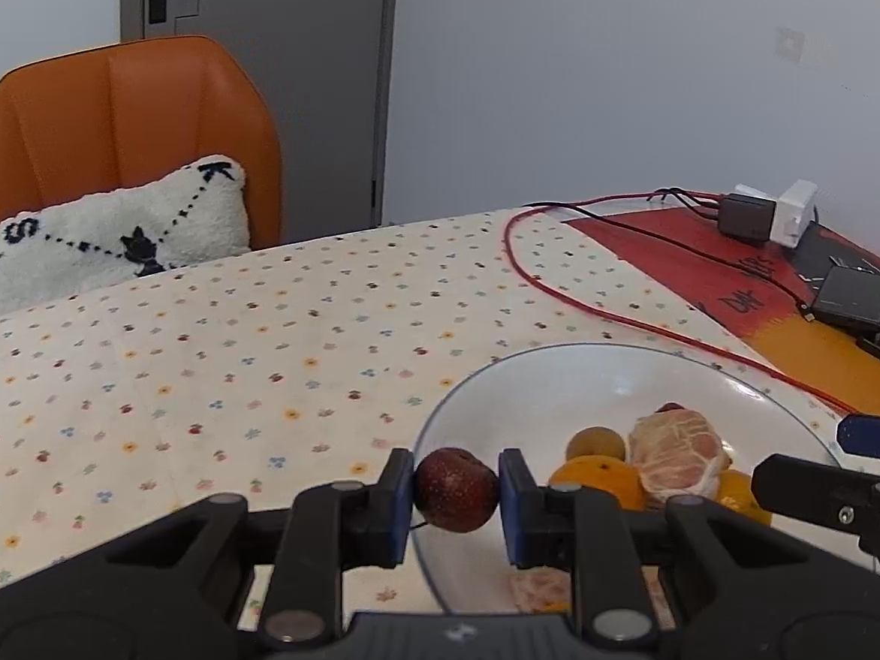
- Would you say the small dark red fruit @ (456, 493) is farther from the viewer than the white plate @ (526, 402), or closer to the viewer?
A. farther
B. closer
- B
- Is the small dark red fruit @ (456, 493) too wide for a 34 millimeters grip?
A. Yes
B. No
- B
